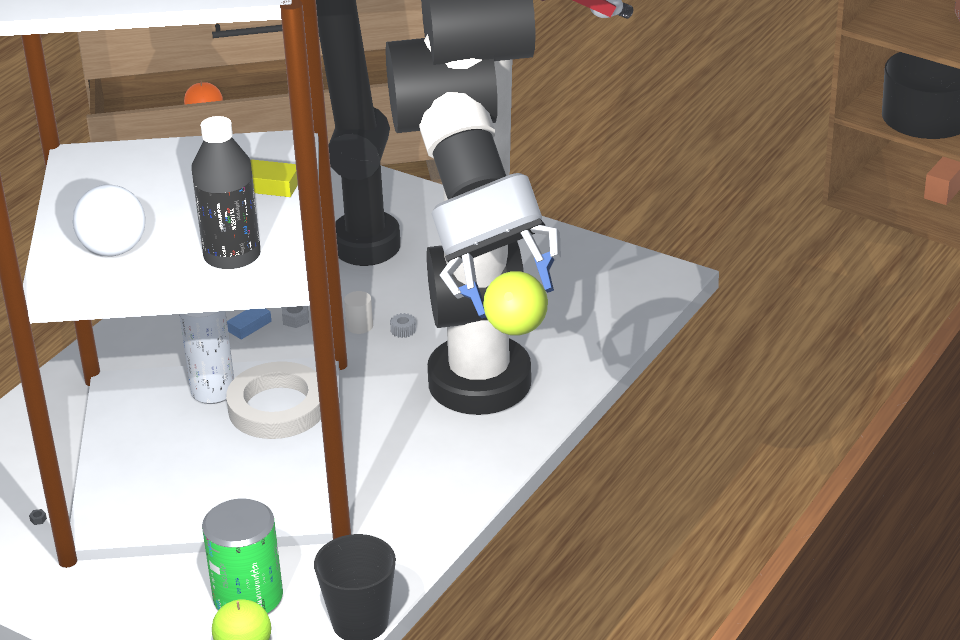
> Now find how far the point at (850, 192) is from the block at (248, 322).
5.5 feet
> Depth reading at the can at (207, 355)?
7.7 feet
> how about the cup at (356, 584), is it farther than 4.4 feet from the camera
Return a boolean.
True
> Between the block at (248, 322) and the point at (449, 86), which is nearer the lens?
The point at (449, 86)
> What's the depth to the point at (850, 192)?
12.7 feet
